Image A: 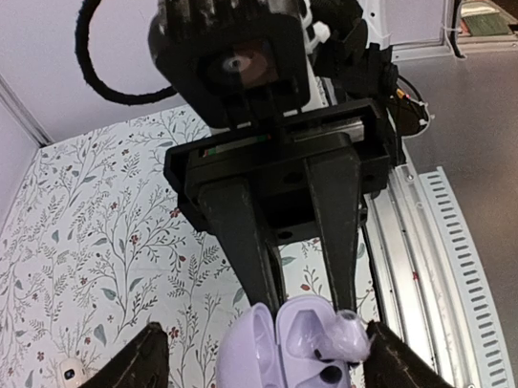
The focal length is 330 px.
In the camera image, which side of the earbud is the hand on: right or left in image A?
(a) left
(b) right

(a)

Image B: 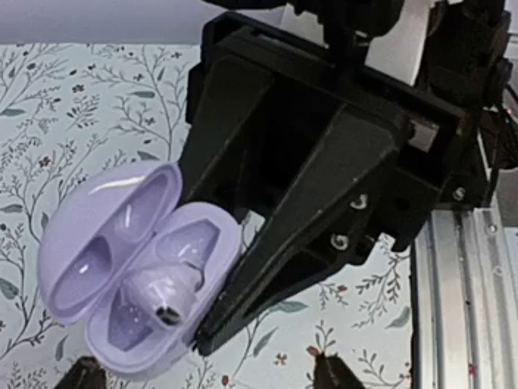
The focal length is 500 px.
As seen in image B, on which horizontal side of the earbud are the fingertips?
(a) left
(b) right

(b)

